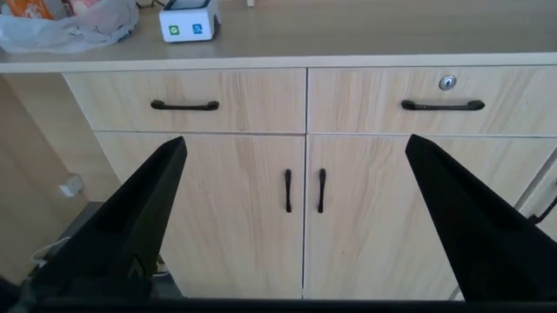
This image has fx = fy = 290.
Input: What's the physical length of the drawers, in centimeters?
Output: That's around 39.7 centimeters.
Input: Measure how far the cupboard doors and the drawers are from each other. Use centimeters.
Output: Approximately 43.8 centimeters.
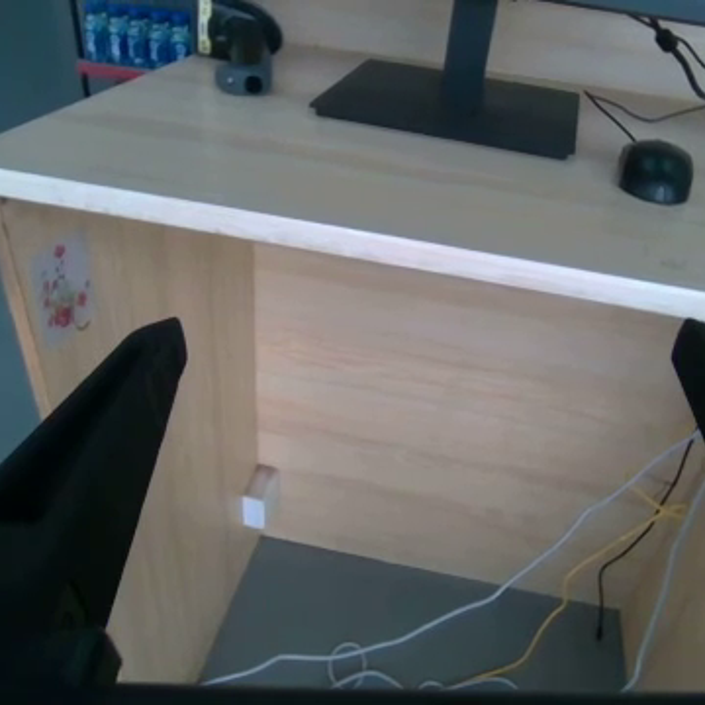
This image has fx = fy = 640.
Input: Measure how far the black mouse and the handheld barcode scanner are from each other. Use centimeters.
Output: Approximately 36.1 centimeters.
